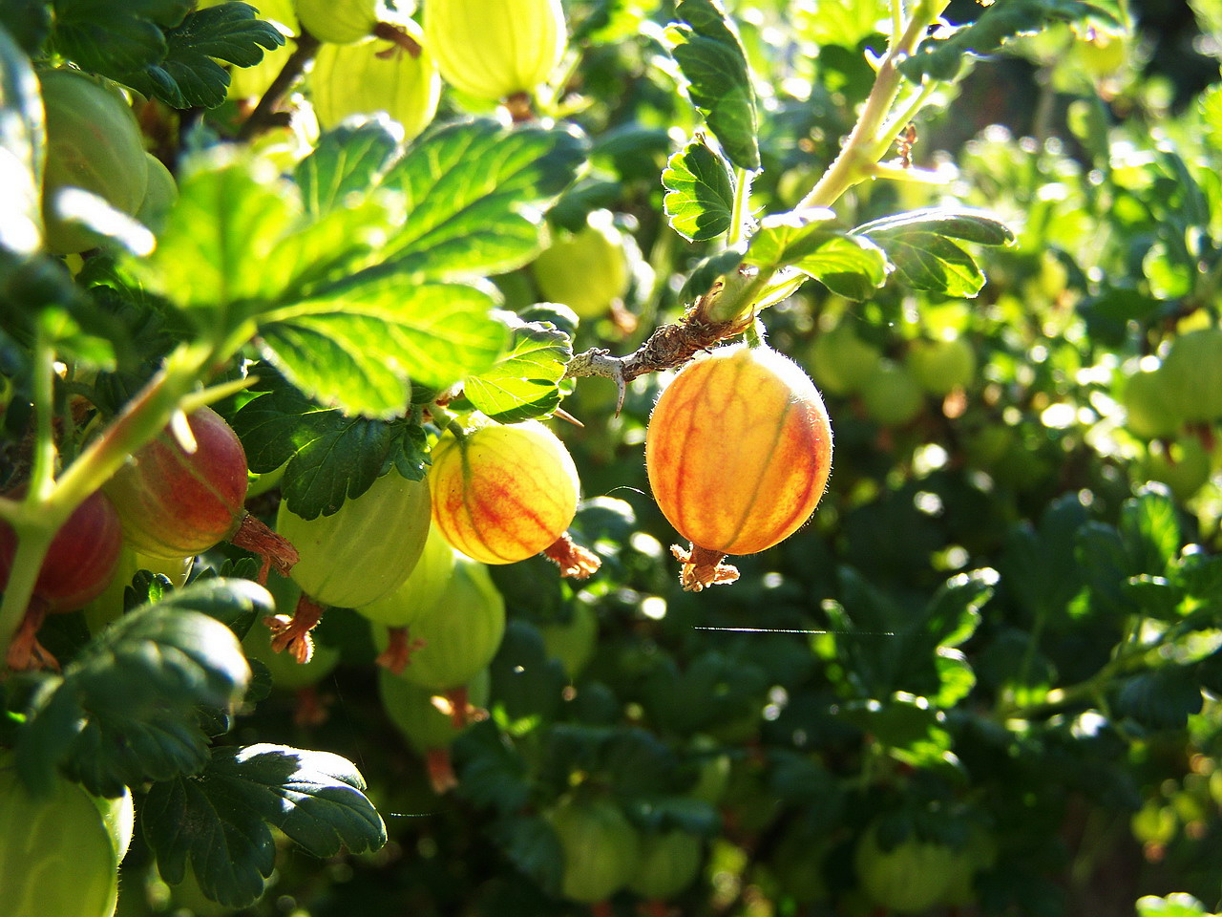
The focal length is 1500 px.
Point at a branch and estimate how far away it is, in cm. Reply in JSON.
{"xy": [663, 348], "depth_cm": 15.5}
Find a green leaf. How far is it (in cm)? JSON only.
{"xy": [143, 691], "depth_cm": 11.2}
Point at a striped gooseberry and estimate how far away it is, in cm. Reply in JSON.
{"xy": [736, 458], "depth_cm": 14.8}
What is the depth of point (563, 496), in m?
0.162
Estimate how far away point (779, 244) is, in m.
0.140
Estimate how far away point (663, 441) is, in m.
0.154
